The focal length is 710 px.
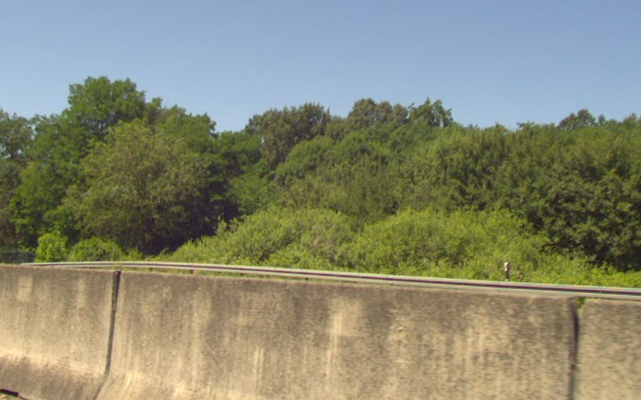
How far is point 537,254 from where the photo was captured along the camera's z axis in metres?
34.5

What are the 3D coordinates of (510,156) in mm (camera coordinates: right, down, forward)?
(10578, -2385, 42684)

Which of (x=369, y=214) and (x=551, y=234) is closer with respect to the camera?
(x=551, y=234)

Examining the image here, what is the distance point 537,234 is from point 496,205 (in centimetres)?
255

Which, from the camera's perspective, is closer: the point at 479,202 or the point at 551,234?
the point at 551,234

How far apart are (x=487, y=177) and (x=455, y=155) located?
6.23m

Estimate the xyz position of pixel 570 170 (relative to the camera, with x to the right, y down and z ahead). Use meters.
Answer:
(13.13, -1.48, 40.45)

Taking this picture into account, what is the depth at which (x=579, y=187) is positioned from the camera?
128 feet

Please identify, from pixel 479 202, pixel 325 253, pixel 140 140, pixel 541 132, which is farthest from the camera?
pixel 140 140

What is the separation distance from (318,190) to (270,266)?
20.0m

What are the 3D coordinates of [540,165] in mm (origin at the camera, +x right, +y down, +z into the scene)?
(12027, -1875, 41949)

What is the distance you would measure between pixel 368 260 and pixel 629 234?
13.9 meters

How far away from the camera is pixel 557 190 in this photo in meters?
39.1

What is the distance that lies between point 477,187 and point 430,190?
15.2 ft

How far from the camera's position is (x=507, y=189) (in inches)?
1610

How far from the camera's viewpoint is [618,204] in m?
38.3

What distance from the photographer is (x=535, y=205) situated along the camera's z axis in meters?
39.4

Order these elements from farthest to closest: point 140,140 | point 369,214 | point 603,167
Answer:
1. point 140,140
2. point 369,214
3. point 603,167

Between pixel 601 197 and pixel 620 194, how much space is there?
163cm

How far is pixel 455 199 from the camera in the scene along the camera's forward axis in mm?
42930

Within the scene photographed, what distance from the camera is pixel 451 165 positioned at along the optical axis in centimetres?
4390

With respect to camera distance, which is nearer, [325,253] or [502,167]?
[325,253]

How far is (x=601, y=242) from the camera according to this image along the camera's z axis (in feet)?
125
